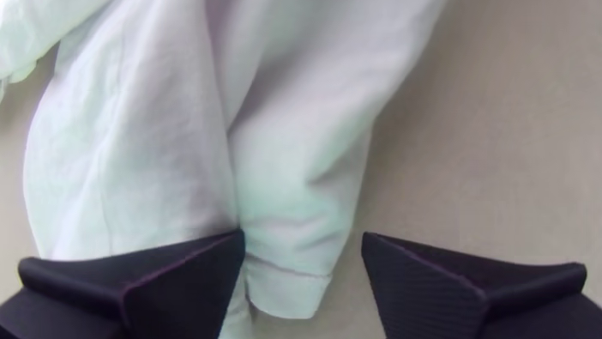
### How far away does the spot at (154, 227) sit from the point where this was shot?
10 centimeters

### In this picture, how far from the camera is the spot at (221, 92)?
10 centimeters

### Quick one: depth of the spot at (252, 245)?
11 centimeters

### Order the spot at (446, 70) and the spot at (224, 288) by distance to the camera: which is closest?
the spot at (224, 288)

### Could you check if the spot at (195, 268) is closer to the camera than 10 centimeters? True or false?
true

